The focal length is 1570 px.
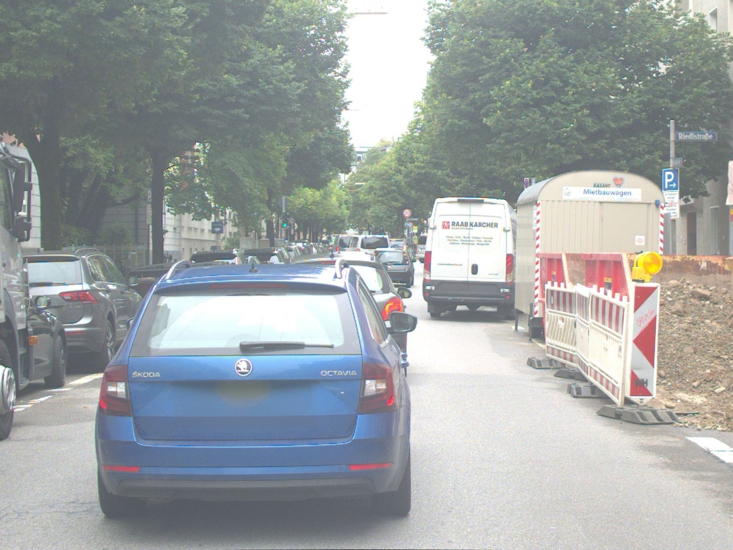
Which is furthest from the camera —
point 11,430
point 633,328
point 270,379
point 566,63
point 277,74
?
point 566,63

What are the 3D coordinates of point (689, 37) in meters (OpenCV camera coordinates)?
(8.27, -6.05, 40.29)

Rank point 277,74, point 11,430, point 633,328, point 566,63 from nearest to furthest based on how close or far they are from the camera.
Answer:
point 11,430 → point 633,328 → point 277,74 → point 566,63

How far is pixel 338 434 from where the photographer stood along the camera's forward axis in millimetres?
7842

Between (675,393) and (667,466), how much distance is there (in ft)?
12.6

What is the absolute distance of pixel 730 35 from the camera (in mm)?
39503

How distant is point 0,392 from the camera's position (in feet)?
40.4

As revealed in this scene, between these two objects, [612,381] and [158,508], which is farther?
[612,381]

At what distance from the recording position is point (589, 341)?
19.0 metres

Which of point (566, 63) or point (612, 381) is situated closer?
point (612, 381)

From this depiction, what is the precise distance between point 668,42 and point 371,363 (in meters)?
33.2

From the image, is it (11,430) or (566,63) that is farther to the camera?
(566,63)

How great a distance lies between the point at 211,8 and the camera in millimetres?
24653

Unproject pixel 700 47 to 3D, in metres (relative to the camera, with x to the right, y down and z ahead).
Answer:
(8.45, -5.72, 39.77)

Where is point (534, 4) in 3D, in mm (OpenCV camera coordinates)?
(4174, -6653, 38946)

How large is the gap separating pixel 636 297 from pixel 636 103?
24727 mm

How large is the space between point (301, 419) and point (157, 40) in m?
16.4

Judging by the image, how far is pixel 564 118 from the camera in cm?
3806

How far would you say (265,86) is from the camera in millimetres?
35989

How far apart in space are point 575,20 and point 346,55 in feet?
26.5

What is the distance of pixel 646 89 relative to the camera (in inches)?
1581

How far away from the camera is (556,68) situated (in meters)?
38.4

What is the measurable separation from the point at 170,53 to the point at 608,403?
11.0m
